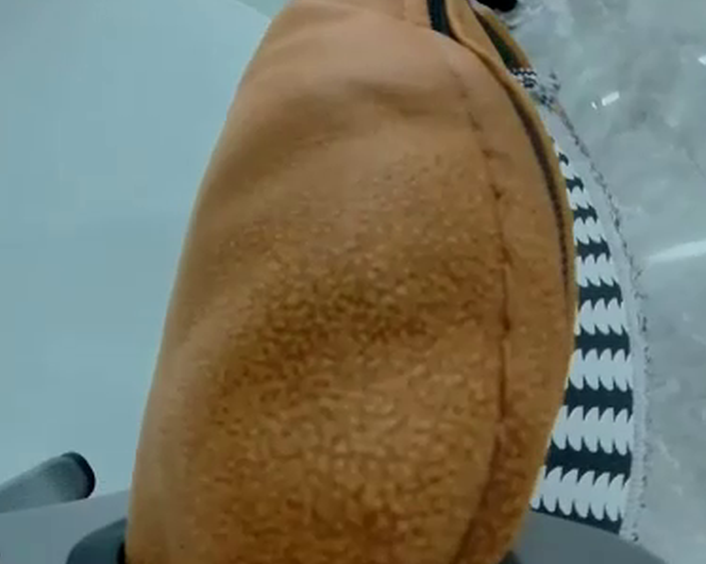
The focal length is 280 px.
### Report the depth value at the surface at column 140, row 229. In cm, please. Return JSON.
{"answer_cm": 54.7}

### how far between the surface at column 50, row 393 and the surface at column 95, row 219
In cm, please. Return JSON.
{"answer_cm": 39.1}

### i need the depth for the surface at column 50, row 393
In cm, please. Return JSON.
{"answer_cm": 33.0}

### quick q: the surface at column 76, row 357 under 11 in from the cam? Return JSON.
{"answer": false}

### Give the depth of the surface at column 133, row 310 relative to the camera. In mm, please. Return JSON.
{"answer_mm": 490}

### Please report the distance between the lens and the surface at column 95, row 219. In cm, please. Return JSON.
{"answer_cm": 48.1}

